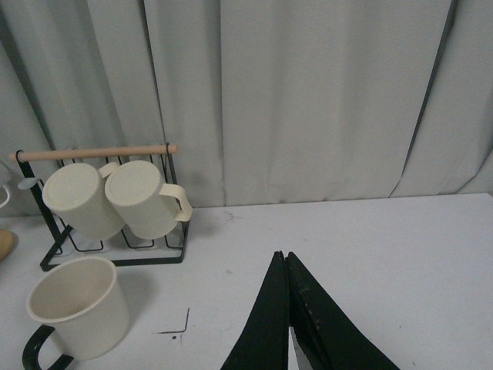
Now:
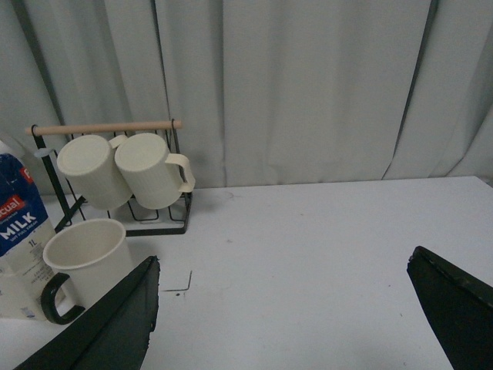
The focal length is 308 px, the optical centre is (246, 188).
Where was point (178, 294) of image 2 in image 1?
[174, 336]
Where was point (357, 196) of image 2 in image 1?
[363, 216]
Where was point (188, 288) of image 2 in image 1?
[185, 330]
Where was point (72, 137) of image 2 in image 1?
[61, 162]
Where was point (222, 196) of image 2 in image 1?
[221, 217]
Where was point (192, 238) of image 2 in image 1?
[190, 268]
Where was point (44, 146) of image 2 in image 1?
[30, 173]
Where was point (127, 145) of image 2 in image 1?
[118, 175]
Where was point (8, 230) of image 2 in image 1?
out of view
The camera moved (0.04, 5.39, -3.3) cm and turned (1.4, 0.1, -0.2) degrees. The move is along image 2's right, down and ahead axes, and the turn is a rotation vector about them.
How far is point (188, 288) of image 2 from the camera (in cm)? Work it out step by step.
In image 1: (185, 330)
Lens distortion: small
Corrected for the turn = (185, 330) rotated by (-1.4, -0.1, 0.2) degrees = (183, 339)
Shift in y = 339 - 288 = 51 px
Pixels from centre = 339 - 188 = 151 px
Depth = (focal length * move down - pixels from centre * move ahead) / shift = (308 * 5.39 - 151 * (-3.3)) / 51 = (1660.12 - (-498.3)) / 51 = 2158.42 / 51 = 42.3 cm
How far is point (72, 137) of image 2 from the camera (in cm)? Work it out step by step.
In image 1: (61, 162)
Lens distortion: small
Corrected for the turn = (61, 162) rotated by (-1.4, -0.1, 0.2) degrees = (61, 169)
Shift in y = 169 - 137 = 32 px
Pixels from centre = 169 - 188 = -19 px
Depth = (focal length * move down - pixels from centre * move ahead) / shift = (308 * 5.39 - (-19) * (-3.3)) / 32 = (1660.12 - 62.7) / 32 = 1597.42 / 32 = 49.9 cm
